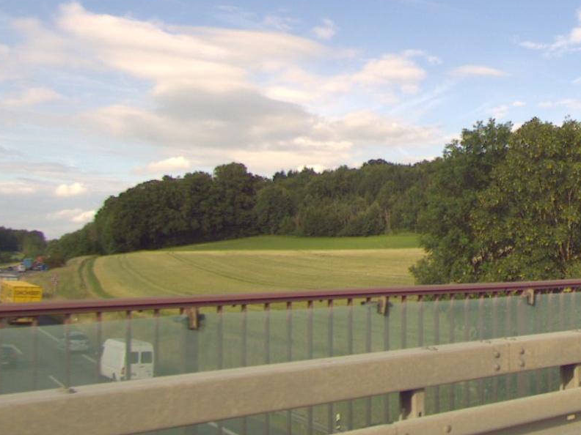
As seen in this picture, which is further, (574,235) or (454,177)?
(454,177)

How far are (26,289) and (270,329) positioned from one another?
29192 millimetres

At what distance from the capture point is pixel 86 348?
2330 inches

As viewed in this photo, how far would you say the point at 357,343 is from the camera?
55.0 meters

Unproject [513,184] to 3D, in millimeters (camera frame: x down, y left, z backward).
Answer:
(-1465, -9984, -31463)

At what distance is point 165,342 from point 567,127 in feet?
121

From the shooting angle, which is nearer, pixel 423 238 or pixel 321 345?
pixel 423 238

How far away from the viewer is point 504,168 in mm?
32812

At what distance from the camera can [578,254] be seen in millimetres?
33511

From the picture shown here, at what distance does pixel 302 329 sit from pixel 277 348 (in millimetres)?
11946

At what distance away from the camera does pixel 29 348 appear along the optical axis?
203 ft

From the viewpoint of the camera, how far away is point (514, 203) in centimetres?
3777

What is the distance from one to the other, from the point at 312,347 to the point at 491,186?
2711 centimetres

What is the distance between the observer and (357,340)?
55784 mm

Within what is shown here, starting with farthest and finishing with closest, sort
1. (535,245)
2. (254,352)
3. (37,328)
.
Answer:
(37,328) > (254,352) > (535,245)

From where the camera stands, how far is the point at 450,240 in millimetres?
33548

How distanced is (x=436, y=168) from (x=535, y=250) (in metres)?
7.98

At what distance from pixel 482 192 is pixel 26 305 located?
196ft

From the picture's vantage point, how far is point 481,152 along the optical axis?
1347 inches

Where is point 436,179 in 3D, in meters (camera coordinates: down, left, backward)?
(-1.93, -7.58, -37.08)

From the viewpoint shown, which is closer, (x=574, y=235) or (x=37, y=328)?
(x=574, y=235)

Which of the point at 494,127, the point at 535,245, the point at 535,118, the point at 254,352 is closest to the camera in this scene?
the point at 535,245

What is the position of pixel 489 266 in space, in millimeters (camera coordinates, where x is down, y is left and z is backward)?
(2210, -9447, -33485)
